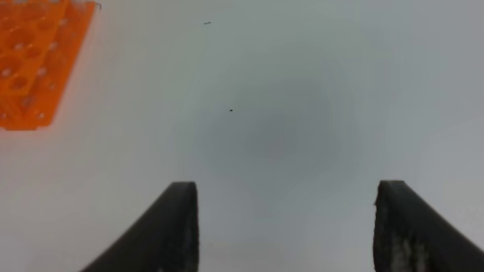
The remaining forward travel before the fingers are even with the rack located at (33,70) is 31.5 cm.
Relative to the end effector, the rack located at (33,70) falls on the left.
